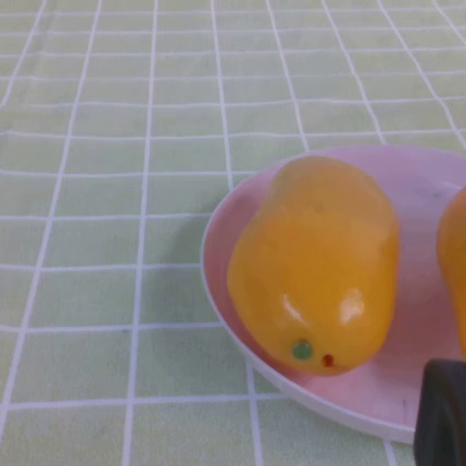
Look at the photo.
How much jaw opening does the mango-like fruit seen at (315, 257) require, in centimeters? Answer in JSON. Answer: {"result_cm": 6.4}
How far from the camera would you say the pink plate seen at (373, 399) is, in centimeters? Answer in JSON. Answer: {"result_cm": 25.7}
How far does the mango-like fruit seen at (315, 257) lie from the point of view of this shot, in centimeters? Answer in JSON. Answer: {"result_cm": 23.2}
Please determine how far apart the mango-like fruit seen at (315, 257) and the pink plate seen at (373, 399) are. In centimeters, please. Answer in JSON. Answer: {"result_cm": 6.5}
